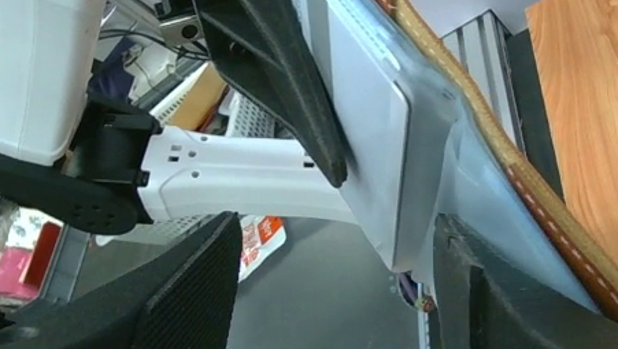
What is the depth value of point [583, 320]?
Maybe 7.8cm.
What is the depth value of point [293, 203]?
Maybe 45.9cm.
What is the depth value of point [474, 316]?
Maybe 9.7cm.
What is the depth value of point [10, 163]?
Maybe 42.2cm.
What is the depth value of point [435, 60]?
Maybe 11.4cm.
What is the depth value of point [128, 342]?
Maybe 8.1cm.
